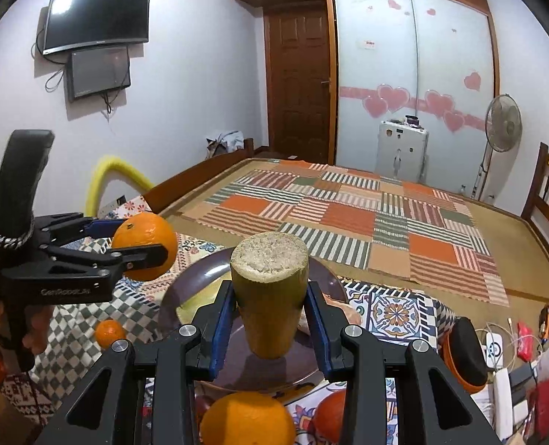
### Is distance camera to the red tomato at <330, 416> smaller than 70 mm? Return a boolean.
false

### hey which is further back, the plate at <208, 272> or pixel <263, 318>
the plate at <208, 272>

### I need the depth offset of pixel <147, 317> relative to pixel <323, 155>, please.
-2383 mm

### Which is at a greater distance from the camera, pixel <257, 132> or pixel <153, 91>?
pixel <257, 132>

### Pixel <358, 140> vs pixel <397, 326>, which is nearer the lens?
pixel <397, 326>

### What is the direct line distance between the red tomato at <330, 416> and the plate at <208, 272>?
209 mm

